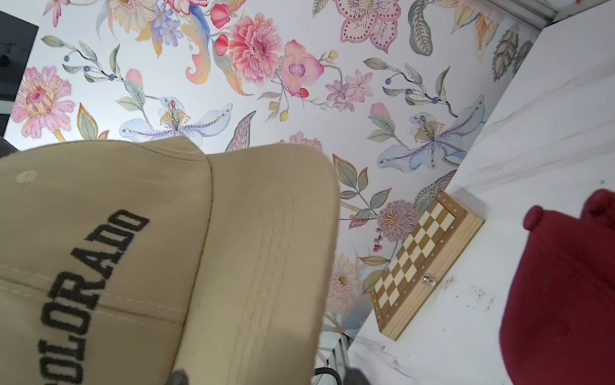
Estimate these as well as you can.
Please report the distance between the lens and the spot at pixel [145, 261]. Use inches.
About 5.3 inches

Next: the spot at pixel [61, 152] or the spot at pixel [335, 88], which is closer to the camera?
The spot at pixel [61, 152]

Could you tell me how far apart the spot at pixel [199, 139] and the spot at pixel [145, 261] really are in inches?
About 26.2 inches

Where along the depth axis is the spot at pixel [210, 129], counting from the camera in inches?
About 29.8 inches

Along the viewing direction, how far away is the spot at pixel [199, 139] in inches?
About 29.9 inches

